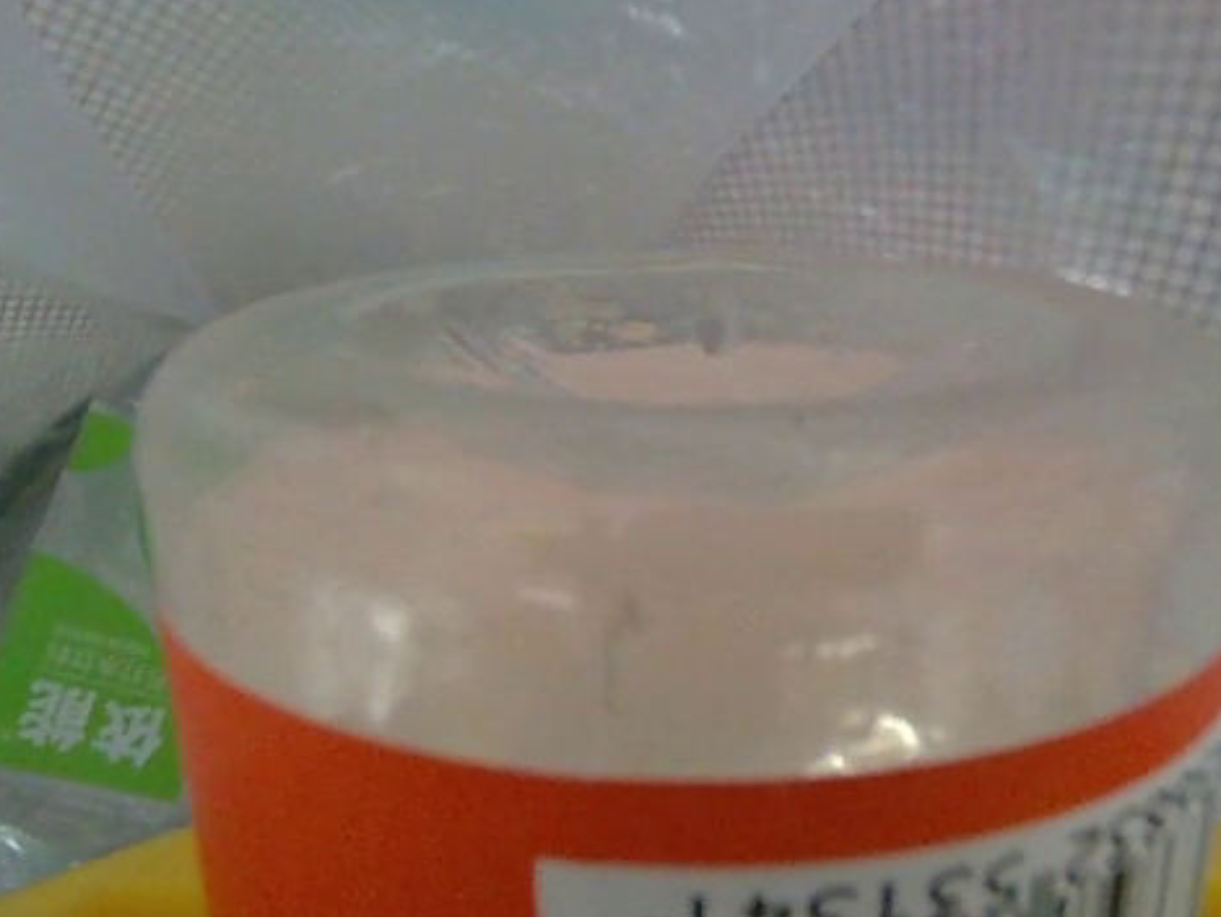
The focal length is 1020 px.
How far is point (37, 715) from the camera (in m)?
0.200
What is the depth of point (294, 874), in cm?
5.1
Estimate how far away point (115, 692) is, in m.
0.205
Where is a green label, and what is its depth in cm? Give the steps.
Position in the image: (71, 705)
Endpoints: (63, 778), (131, 609)
Apparent size = √((131 - 63)² + (778 - 609)²) = 182 px
True size ≈ 3.4 cm
Depth = focal length · true size / apparent size = 1020 · 3.4 / 182 = 19.1 cm
